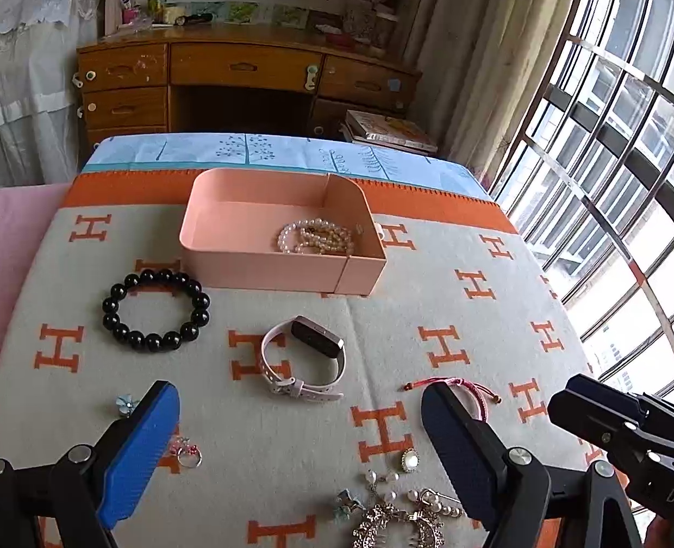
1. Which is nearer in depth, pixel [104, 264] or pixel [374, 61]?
Pixel [104, 264] is in front.
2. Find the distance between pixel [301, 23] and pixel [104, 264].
58.1 inches
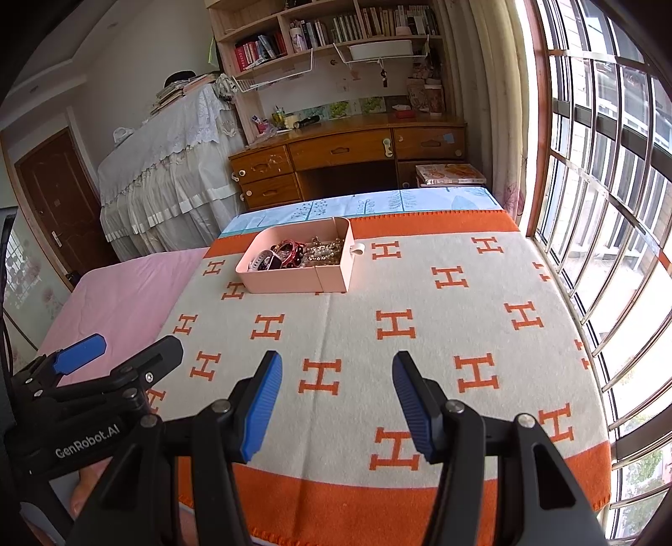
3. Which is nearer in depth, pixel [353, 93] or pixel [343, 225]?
Pixel [343, 225] is in front.
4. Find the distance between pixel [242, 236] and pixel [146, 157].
56.7 inches
